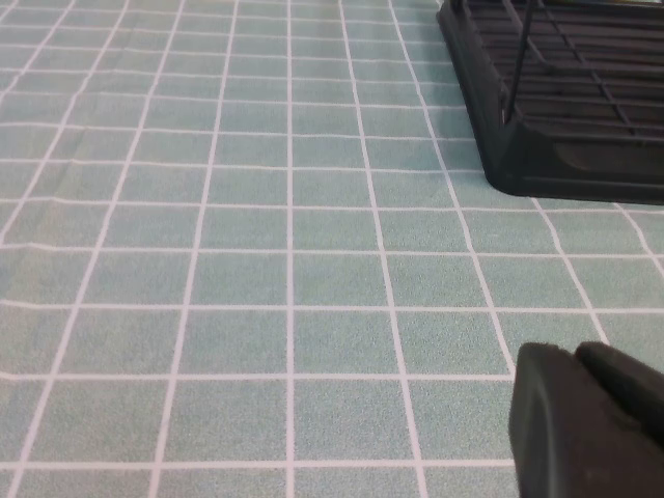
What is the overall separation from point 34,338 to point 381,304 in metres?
0.162

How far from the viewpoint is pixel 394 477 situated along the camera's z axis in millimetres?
239

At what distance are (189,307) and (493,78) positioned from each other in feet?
0.836

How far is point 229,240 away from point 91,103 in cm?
19.3

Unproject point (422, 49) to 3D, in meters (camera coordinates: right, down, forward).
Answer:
(0.085, -0.182, 0.551)

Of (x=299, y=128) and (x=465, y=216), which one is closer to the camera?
(x=465, y=216)

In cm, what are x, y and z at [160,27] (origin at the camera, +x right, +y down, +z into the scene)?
(-14.8, -20.7, 57.0)

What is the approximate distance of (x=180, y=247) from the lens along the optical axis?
34.1cm

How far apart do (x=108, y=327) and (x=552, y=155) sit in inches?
10.26

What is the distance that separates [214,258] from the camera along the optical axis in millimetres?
334

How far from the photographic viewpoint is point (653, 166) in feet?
1.222

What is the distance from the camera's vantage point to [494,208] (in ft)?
1.224

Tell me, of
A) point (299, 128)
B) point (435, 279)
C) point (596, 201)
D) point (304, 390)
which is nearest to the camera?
point (304, 390)

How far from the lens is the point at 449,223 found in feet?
1.184

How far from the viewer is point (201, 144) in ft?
1.385

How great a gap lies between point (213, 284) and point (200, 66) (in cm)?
25.9

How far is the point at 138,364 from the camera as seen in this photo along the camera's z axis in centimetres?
27.9

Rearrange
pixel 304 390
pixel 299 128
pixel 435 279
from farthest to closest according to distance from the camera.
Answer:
pixel 299 128 > pixel 435 279 > pixel 304 390

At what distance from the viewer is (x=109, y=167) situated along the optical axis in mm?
398

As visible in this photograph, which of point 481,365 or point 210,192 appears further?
point 210,192

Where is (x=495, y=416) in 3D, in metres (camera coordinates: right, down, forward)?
(0.070, 0.066, 0.261)

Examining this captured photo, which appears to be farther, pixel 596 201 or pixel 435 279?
pixel 596 201

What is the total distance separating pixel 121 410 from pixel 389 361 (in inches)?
4.55
